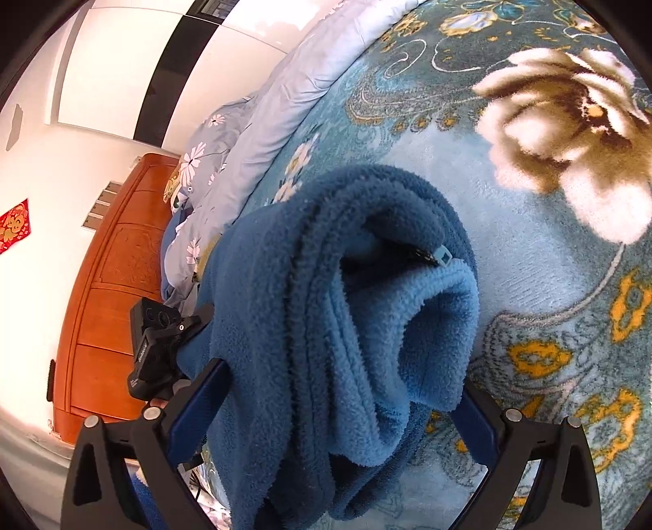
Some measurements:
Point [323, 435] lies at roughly 6.7 centimetres from the camera.
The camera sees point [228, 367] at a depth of 10.2 centimetres.
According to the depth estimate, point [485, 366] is 9.4 centimetres from the camera.
